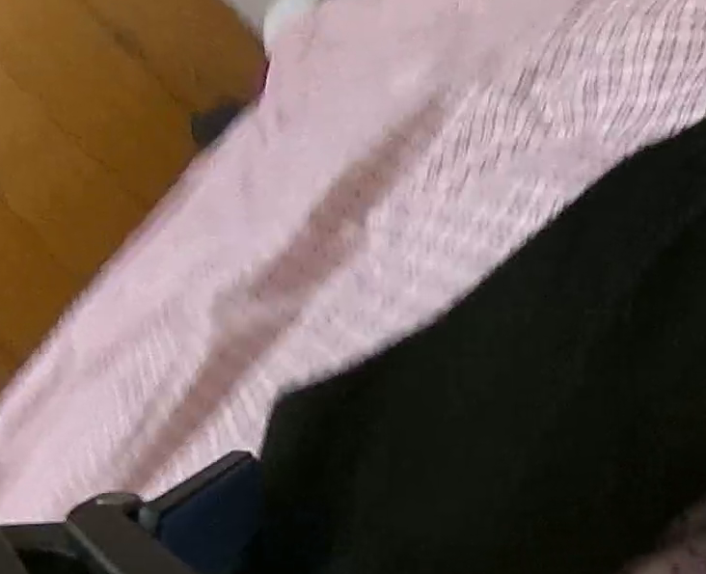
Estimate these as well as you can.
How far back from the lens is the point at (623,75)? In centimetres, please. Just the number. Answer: 25
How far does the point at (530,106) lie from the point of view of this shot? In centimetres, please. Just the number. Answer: 30
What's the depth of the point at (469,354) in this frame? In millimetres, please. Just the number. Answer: 175
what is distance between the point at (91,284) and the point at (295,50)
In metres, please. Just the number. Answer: 1.82
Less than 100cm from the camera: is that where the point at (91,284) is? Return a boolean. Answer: False
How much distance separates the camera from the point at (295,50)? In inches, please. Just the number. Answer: 51
